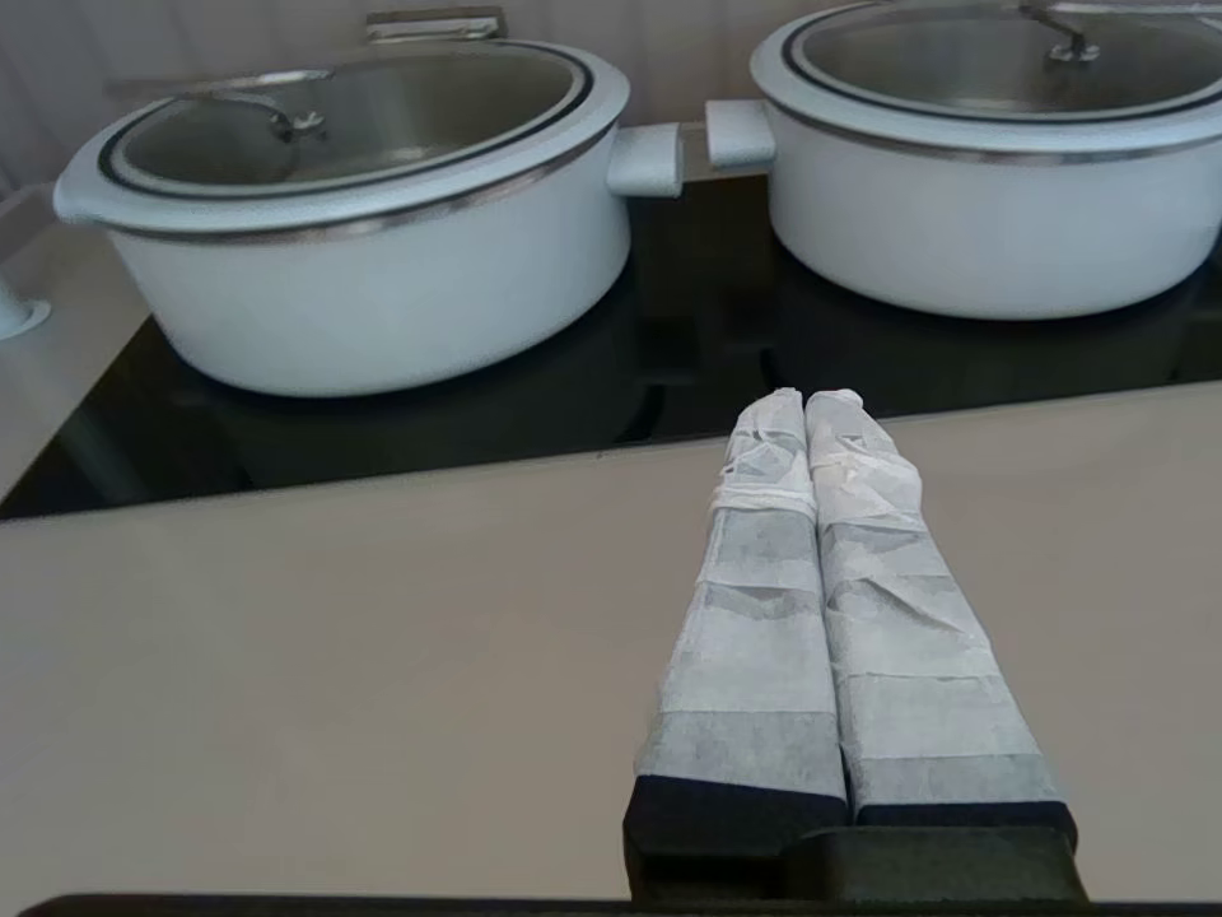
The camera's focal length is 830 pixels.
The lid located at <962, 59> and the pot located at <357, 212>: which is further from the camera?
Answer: the lid
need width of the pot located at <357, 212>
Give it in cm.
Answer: approximately 32.1 centimetres
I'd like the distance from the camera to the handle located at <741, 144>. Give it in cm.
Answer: approximately 55.3 centimetres
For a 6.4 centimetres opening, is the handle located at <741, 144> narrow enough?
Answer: yes
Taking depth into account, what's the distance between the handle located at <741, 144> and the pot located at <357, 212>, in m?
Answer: approximately 0.253 metres
